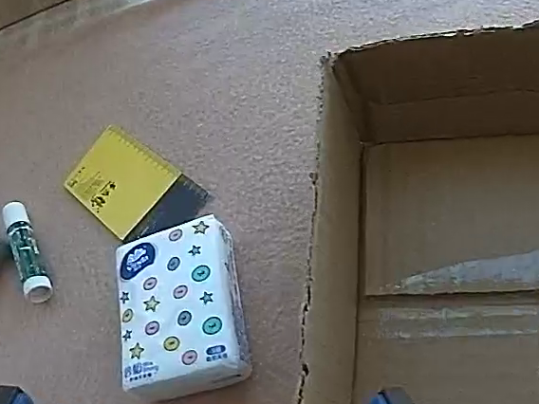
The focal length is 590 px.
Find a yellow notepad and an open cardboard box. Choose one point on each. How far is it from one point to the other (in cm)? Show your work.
Yellow notepad: at (124, 179), depth ≈ 33.7 cm
Open cardboard box: at (328, 269), depth ≈ 20.8 cm
Offset in the image plane ≈ 10.1 cm
Depth offset = 33.7 − 20.8 = 12.9 cm
Total distance = √(offset in the image plane² + depth offset²) = √(10.1² + 12.9²) = 16.4 cm
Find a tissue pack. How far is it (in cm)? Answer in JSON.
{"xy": [181, 312], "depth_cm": 24.9}
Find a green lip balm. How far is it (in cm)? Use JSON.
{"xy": [27, 252], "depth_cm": 32.6}
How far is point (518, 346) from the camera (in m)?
0.205
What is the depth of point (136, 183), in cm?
33.1
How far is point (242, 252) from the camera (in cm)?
28.4
